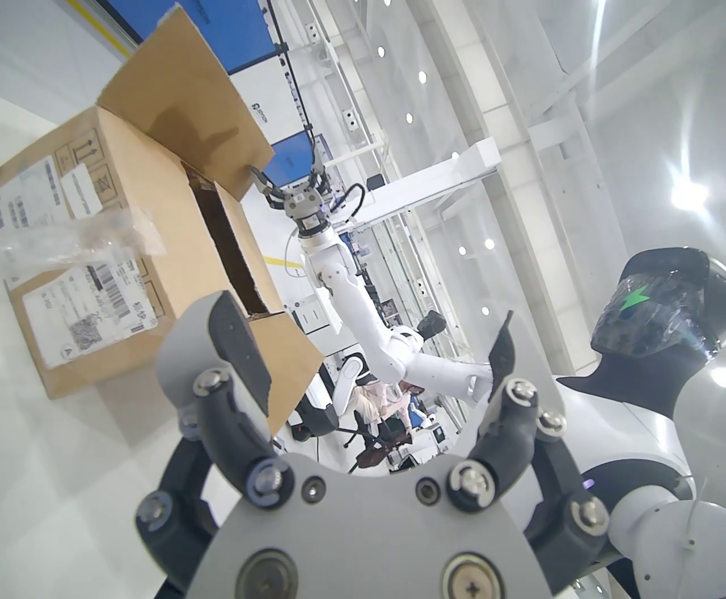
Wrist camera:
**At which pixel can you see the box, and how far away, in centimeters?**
column 112, row 226, 21.1 cm

